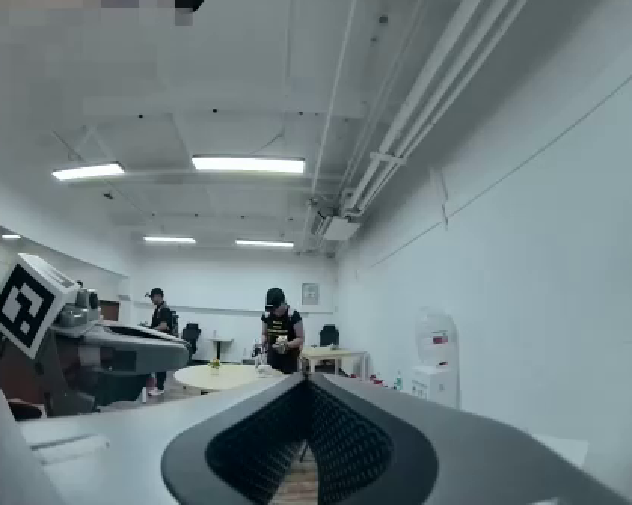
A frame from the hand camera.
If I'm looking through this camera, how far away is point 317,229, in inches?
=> Roughly 164.3 in.
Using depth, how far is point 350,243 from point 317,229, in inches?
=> Around 39.5 in.
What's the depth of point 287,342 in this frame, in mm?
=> Close to 2109 mm.
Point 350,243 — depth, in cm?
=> Maybe 484.5 cm.
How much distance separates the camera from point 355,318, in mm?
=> Roughly 4245 mm from the viewpoint.
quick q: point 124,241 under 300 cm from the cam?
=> nope
